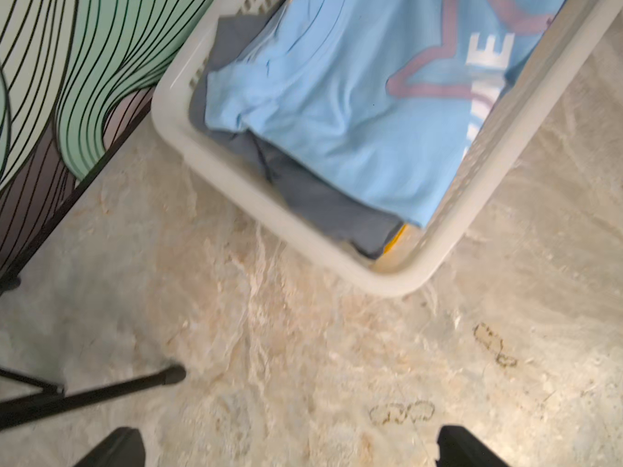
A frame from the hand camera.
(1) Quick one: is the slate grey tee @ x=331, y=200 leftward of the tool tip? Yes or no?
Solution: no
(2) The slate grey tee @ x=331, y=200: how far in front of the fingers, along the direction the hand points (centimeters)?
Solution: About 17.9 centimeters along the axis.
